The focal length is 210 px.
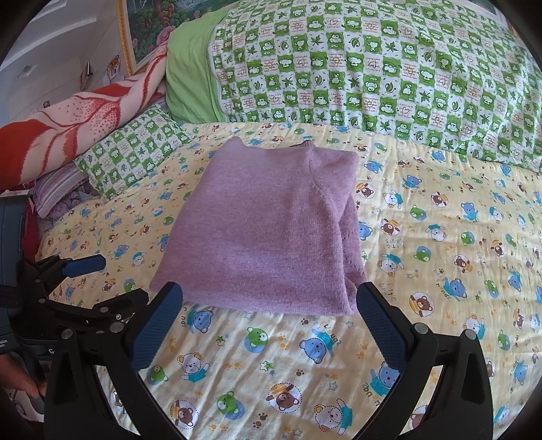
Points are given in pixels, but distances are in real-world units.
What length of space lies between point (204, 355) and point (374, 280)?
7.41 inches

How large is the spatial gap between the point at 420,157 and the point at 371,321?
353mm

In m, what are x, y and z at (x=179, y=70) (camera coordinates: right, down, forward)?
(-0.270, -0.461, 0.455)

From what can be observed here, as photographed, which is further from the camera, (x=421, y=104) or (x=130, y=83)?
(x=130, y=83)

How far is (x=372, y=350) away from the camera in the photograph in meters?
0.140

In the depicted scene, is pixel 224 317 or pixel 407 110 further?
pixel 407 110

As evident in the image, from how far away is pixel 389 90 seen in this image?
0.286 meters

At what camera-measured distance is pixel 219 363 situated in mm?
151

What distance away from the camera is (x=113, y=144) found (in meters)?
0.408

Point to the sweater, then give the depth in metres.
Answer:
[267, 230], 0.188 metres

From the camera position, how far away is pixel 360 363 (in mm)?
134

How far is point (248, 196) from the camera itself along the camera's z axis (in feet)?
0.730

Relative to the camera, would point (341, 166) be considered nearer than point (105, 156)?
Yes

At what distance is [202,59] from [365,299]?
61.5cm

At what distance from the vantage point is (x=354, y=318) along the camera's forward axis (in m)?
0.171

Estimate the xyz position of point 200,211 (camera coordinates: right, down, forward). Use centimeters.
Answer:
(-7.8, -1.4, 22.7)

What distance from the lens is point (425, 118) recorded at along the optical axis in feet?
0.920

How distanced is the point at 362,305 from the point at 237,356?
0.403 ft
